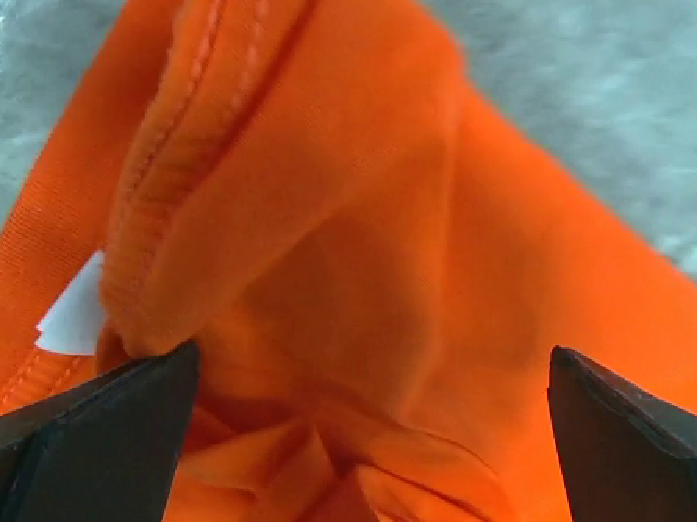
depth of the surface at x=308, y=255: 138 millimeters.
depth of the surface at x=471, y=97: 139 millimeters.
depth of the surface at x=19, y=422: 97 millimeters.
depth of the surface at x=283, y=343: 151 millimeters.
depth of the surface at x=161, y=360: 133 millimeters.
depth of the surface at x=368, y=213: 133 millimeters.
